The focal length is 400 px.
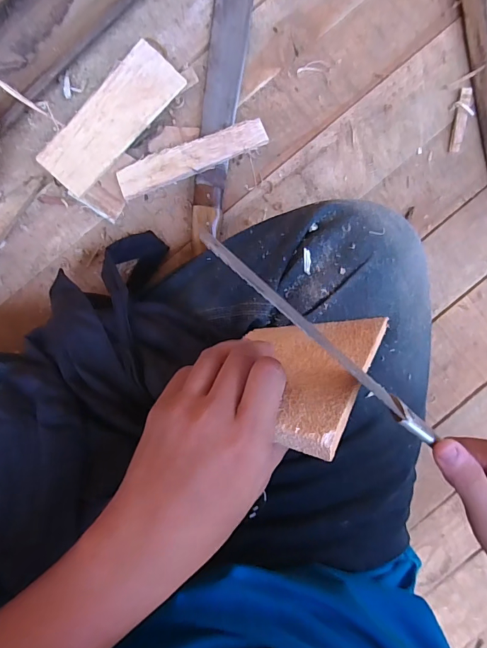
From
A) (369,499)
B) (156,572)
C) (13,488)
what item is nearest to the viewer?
(156,572)

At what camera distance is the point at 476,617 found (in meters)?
0.554

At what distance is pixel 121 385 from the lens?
12.59 inches

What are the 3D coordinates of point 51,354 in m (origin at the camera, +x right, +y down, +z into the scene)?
(-0.159, 0.025, 0.328)

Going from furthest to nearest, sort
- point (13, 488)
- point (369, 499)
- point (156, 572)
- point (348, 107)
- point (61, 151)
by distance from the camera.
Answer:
point (348, 107)
point (61, 151)
point (369, 499)
point (13, 488)
point (156, 572)

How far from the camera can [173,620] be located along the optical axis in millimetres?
268

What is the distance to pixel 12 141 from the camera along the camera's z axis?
45.5 centimetres

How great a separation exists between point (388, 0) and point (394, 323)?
1.420ft

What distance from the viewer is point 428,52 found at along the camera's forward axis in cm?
48.7

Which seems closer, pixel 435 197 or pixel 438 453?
pixel 438 453

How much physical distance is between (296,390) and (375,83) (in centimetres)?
43.4

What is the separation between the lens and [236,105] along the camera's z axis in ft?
1.529

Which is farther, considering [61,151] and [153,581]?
[61,151]

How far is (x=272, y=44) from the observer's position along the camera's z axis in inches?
18.51

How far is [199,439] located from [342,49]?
49.8cm

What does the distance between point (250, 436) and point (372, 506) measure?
19.2cm

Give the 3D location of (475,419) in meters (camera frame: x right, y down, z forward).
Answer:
(0.304, 0.125, 0.519)

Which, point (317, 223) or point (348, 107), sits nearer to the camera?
point (317, 223)

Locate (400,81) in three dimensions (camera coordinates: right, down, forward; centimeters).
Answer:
(19.2, -29.7, 48.6)

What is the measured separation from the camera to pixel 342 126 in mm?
484

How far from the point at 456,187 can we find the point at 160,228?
0.378 metres

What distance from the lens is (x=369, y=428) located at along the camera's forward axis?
314mm

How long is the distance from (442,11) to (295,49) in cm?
18.9
